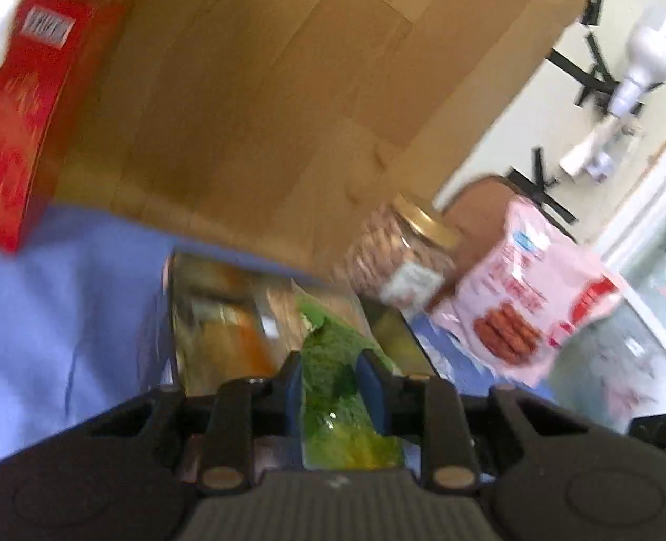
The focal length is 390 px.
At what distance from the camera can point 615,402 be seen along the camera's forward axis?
561mm

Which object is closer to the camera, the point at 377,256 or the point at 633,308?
the point at 377,256

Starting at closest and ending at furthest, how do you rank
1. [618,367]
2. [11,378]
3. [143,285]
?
[11,378]
[143,285]
[618,367]

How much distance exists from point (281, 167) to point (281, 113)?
0.063 metres

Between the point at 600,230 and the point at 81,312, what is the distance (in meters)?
0.834

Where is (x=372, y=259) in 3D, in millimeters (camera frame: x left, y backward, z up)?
(-44, -435, 12)

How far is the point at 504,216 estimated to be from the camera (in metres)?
0.517

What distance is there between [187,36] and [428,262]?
0.338 meters

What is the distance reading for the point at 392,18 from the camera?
12.41 inches

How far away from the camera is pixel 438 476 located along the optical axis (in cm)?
6.0

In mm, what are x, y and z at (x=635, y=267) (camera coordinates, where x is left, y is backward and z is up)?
(-590, -599, 5)

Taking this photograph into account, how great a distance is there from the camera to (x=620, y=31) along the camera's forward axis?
1.203 feet

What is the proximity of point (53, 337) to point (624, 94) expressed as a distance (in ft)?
2.014

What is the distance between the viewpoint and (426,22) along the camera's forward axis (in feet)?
1.061

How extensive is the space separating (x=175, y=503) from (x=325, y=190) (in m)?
0.415

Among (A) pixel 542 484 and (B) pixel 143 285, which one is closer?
(A) pixel 542 484

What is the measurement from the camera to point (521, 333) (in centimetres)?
52.0

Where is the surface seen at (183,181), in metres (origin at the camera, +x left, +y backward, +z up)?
(0.157, -0.384, 0.094)

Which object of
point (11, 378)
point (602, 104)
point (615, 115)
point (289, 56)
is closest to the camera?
point (11, 378)

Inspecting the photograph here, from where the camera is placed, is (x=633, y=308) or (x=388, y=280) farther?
(x=633, y=308)

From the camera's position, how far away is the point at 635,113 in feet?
1.339

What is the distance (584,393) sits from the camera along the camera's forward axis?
24.48 inches

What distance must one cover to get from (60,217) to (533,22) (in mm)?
533
